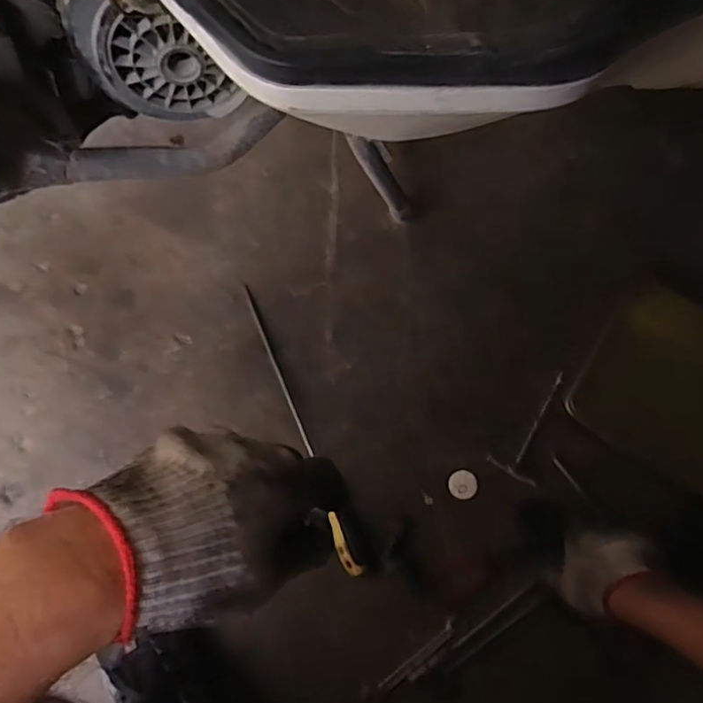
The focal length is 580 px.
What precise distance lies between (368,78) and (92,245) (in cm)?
60.3

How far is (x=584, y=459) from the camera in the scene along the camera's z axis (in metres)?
0.759

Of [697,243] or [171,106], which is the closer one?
[171,106]

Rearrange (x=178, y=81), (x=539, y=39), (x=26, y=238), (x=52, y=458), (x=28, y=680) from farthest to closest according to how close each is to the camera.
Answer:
(x=26, y=238) → (x=52, y=458) → (x=178, y=81) → (x=539, y=39) → (x=28, y=680)

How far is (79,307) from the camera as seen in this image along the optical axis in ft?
2.614

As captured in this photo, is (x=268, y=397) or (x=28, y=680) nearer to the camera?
(x=28, y=680)

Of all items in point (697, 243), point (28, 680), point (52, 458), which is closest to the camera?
point (28, 680)

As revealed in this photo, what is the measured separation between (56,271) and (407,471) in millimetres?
553

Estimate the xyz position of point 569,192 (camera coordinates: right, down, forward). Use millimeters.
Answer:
(316, -227, 860)

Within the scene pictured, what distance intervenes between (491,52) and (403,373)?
47.7 cm

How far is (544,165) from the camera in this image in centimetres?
89.1

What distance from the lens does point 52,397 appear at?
29.96 inches

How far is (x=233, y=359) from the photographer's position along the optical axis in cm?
77.6

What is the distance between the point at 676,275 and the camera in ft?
3.108

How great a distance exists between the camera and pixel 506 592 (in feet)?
2.258

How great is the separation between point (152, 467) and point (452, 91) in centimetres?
27.9

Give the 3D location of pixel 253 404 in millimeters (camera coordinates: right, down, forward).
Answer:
(-127, 70, 757)

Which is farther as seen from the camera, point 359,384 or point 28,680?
point 359,384

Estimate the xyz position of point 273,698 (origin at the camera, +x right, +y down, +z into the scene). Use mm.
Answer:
(-90, 400, 645)

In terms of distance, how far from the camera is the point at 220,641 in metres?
0.652

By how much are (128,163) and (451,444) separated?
1.612ft

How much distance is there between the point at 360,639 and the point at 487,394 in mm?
343

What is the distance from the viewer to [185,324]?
31.19 inches
